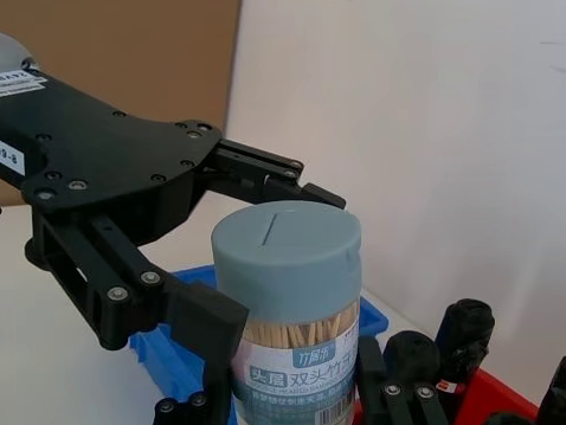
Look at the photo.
Operator: What's the distance between the spot at pixel 127,152 and the spot at pixel 415,21, in metres? Round it. Format: JSON
Robot: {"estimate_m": 0.50}
Operator: Work out how far the spot at pixel 177,391 is from the camera's viewpoint. Measure in metres. Round it. Format: JSON
Robot: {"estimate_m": 0.39}
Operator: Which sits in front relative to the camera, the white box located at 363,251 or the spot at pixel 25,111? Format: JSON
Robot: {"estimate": null}
Operator: Give a pixel on any tub, and its distance along the optical axis in metres. Format: JSON
Robot: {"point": [284, 321], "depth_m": 0.13}
